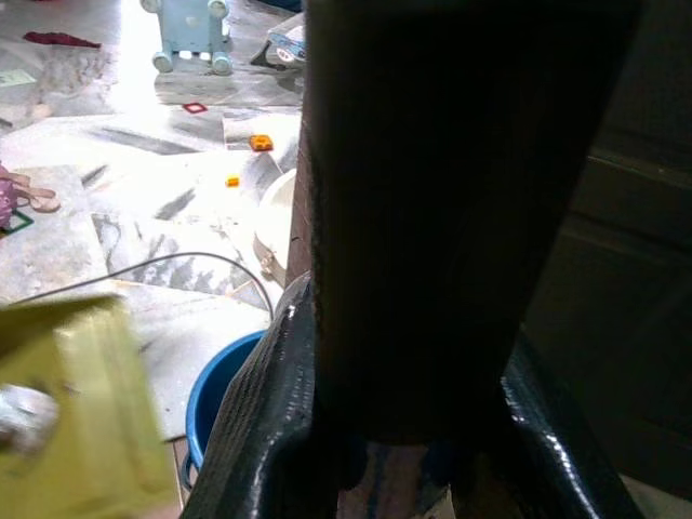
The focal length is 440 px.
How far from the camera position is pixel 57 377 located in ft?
1.78

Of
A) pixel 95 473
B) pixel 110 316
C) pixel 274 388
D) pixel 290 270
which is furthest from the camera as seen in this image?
pixel 290 270

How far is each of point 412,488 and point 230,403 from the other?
0.101ft

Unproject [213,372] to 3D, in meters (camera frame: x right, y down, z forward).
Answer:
(-0.196, 0.169, 0.643)

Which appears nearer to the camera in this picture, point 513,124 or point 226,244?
point 513,124

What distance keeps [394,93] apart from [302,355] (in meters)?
0.04

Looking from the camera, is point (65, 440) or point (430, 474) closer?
point (430, 474)

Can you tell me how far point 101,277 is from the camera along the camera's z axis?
3.358 feet

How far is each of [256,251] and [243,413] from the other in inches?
43.80

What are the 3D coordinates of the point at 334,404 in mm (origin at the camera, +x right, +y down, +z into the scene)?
(-2, 20, 61)

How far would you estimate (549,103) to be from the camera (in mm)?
59

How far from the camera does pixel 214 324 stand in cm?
98.0

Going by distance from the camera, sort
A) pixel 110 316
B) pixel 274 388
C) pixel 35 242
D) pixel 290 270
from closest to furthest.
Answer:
pixel 274 388 < pixel 110 316 < pixel 290 270 < pixel 35 242

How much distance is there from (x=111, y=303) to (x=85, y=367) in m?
0.11

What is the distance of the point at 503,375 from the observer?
0.06 metres

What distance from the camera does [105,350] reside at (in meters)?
0.59

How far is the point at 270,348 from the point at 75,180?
1433 millimetres

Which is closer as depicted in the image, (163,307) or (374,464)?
(374,464)

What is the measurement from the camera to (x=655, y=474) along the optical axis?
839 mm

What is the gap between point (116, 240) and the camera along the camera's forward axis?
1.11m

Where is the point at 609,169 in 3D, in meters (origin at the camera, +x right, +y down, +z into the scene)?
(0.310, -0.104, 0.522)

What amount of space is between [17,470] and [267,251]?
66.2 cm

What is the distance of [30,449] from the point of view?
49.2cm
